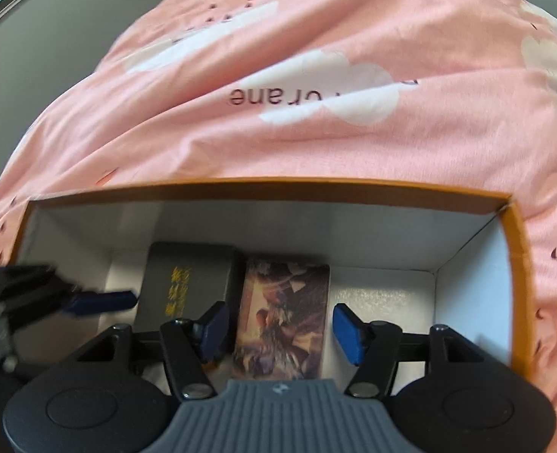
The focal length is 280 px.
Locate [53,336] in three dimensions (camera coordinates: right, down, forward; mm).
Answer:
(-185, 86, 165)

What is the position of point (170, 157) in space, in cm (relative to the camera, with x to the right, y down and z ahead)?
(-10.3, -6.7, 25.3)

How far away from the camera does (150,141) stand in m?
0.26

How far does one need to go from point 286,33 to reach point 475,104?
0.18 m

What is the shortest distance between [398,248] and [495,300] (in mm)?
63

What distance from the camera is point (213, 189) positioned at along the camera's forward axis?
118 mm

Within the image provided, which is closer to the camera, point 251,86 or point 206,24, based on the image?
point 251,86

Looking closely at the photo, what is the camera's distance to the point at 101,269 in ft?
0.76

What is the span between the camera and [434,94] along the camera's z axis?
0.601ft

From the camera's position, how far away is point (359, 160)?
0.20m

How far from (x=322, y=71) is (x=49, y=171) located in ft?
1.15

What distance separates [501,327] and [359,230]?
0.09m

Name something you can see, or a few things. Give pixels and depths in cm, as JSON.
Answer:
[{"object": "picture card box", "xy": [286, 315], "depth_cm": 17.6}]

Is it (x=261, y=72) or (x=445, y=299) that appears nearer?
(x=445, y=299)

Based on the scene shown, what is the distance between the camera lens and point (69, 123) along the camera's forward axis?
0.28 metres

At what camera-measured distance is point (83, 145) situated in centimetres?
26.3

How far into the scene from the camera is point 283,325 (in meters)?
0.17

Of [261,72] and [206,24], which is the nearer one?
[261,72]
